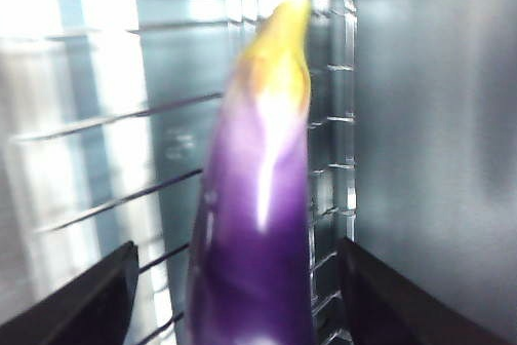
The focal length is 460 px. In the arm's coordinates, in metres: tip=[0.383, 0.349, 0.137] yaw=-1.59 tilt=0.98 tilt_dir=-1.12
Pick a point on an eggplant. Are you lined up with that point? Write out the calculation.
Eggplant: at (260, 238)
Spot straight below the gripper: (35, 218)
Offset right in the picture ≈ -0.018 m (as if seen from straight overhead; perspective puts the point's pixel right of the landing spot)
Offset up in the picture ≈ 0.010 m (as if seen from straight overhead; perspective puts the point's pixel below the landing spot)
Picture right, in the arm's axes = (cos(yaw), sin(yaw)) = (cos(-1.59), sin(-1.59)) = (-0.019, -1.000)
Picture up, in the arm's axes = (-sin(yaw), cos(yaw)) = (1.000, -0.019)
Move = offset right × picture right + offset up × picture up = -0.018 × (-0.019, -1.000) + 0.010 × (1.000, -0.019) = (0.010, 0.018) m
Target = tip + move = (0.383, 0.349) + (0.010, 0.018) = (0.393, 0.367) m
Length of the move = √(0.010² + 0.018²) = 0.021 m
Lined up (within 0.02 m)? 0.021 ≥ 0.02, so no
